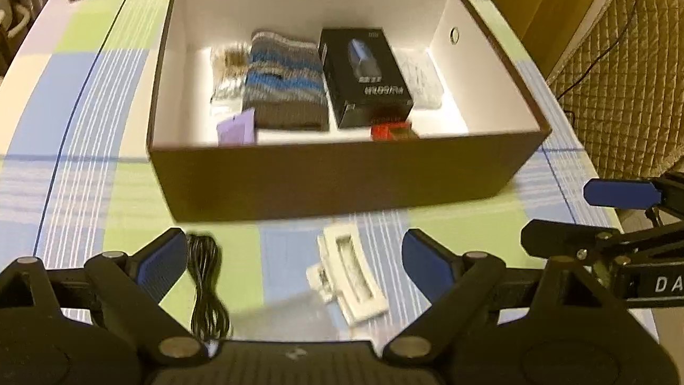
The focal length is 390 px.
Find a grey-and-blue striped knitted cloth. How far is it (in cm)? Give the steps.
Position in the image: (283, 88)
Edge pixels: (246, 78), (323, 82)
Apparent size = sqrt((323 - 246)^2 + (82 - 78)^2) = 77 px
True size: about 8.7 cm
Depth = focal length * true size / apparent size = 390 * 8.7 / 77 = 44.1 cm
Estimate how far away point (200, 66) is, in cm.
46.7
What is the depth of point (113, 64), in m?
0.46
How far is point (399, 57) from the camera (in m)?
0.49
